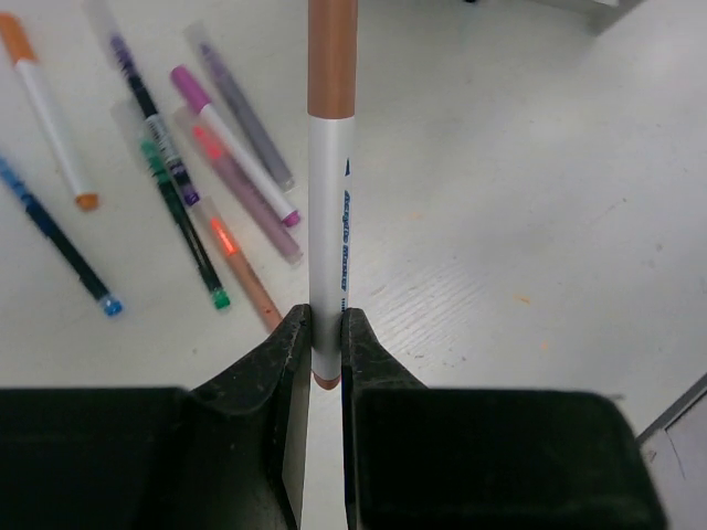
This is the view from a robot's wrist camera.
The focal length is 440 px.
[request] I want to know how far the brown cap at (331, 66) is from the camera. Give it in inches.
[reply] ~4.1 inches
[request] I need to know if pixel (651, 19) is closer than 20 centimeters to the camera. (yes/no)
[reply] no
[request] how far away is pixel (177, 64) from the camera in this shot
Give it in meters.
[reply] ~0.277 meters
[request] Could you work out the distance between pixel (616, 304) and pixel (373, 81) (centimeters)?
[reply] ~25.0 centimeters
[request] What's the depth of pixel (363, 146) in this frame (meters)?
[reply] ~0.300 meters
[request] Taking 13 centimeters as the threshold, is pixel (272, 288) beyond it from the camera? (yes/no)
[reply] yes
